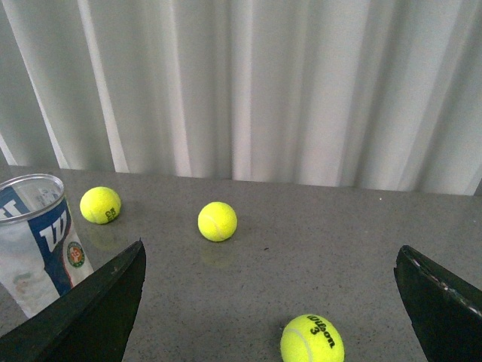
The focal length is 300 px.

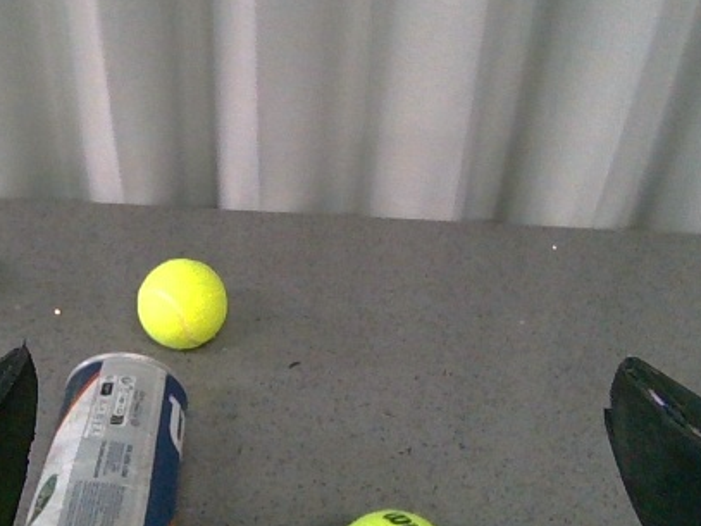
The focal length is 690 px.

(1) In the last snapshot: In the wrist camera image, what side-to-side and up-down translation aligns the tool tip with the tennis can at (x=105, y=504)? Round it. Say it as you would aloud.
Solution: Eight centimetres left and twenty-two centimetres down.
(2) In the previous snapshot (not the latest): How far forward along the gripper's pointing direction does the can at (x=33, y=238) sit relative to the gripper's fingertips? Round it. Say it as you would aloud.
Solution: Eleven centimetres.
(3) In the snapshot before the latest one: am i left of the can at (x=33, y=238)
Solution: No.
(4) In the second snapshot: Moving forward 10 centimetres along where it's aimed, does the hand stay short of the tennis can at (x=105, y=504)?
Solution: Yes.
